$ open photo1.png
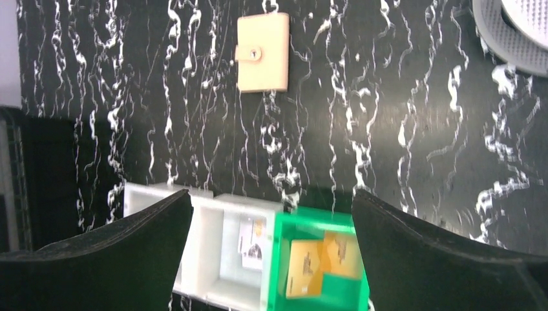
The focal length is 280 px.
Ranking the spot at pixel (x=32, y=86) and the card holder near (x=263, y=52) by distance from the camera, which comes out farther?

The spot at pixel (x=32, y=86).

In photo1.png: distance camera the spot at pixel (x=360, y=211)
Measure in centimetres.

13.2cm.

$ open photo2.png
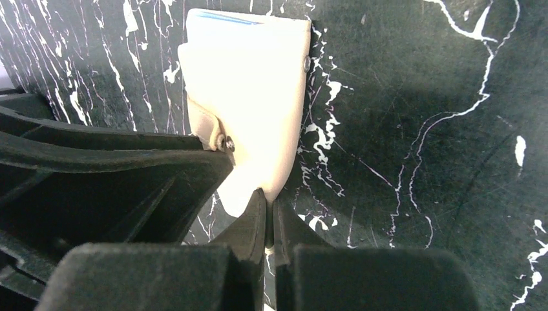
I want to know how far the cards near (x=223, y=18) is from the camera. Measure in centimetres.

13.5cm.

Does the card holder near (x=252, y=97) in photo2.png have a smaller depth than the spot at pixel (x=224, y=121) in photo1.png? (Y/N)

Y.

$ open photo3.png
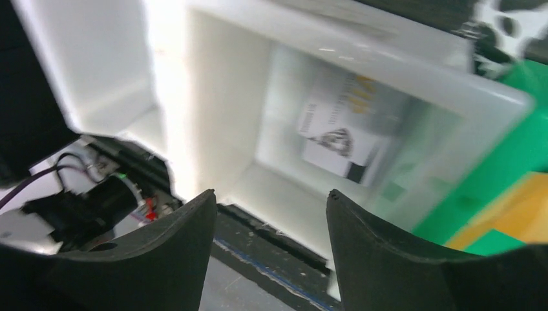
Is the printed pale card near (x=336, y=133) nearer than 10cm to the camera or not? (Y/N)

N.

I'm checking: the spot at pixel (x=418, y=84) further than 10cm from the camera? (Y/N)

N.

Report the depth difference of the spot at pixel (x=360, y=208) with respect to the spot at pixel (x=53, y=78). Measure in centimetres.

-8.2cm.

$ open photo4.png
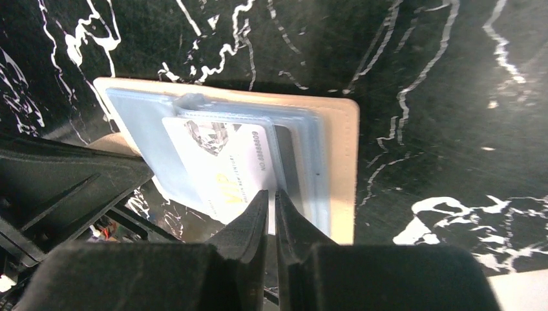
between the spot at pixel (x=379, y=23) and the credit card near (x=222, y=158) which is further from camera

The credit card near (x=222, y=158).

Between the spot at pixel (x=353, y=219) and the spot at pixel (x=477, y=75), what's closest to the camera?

The spot at pixel (x=477, y=75).

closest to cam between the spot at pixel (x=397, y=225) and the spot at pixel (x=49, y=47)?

The spot at pixel (x=397, y=225).

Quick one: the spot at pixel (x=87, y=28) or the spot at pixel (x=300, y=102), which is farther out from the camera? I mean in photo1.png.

The spot at pixel (x=87, y=28).

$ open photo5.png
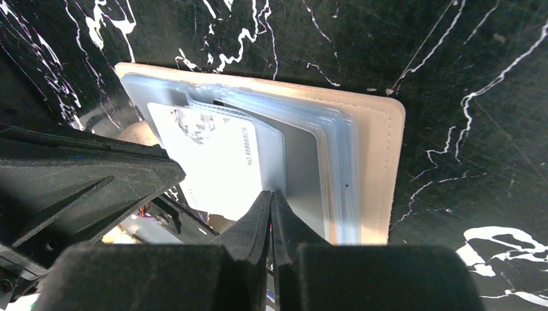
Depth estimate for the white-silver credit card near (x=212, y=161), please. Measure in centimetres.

15.0cm.

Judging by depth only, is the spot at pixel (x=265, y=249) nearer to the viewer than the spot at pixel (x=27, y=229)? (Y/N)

Y.

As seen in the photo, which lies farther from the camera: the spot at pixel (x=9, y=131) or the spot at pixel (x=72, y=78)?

The spot at pixel (x=72, y=78).

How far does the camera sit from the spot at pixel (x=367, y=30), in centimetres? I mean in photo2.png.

10.2cm.

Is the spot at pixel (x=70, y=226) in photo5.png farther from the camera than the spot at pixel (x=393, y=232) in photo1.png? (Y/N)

Y.

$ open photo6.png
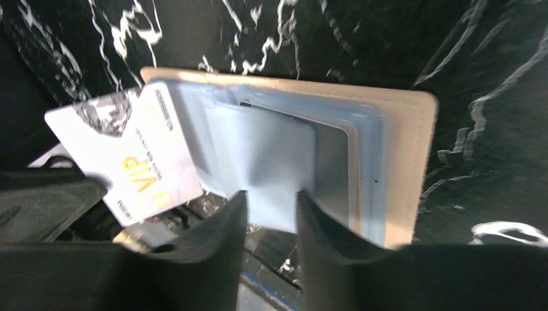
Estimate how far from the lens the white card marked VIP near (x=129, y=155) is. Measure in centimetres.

15.2cm.

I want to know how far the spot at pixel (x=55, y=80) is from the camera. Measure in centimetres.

27.8cm.

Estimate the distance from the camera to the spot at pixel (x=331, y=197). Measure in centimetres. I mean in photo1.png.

40.3cm.

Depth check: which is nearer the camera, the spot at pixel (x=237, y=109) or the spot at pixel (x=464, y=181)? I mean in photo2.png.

The spot at pixel (x=464, y=181).

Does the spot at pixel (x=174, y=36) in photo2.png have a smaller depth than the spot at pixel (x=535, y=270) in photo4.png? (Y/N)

N.

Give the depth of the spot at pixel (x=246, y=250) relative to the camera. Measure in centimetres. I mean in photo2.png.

7.2cm.

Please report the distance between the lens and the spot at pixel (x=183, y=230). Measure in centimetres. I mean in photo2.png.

13.0cm.

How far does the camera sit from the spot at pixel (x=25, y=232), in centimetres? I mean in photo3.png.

30.4cm.

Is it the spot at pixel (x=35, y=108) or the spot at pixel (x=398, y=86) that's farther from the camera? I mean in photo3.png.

The spot at pixel (x=35, y=108).

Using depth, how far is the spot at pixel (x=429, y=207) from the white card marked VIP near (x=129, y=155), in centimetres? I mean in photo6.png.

15.0cm.

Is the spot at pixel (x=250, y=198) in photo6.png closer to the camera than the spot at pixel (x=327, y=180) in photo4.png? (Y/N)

N.

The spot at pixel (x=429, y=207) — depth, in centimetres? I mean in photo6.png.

11.9cm.

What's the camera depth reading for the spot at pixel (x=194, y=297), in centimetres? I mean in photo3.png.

10.8cm.

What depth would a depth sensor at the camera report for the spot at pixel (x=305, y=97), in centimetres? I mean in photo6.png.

11.3cm.

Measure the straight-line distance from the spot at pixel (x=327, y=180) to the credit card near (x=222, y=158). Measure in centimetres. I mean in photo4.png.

5.4cm.

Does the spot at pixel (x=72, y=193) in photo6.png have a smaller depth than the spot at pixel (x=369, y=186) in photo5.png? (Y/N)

N.

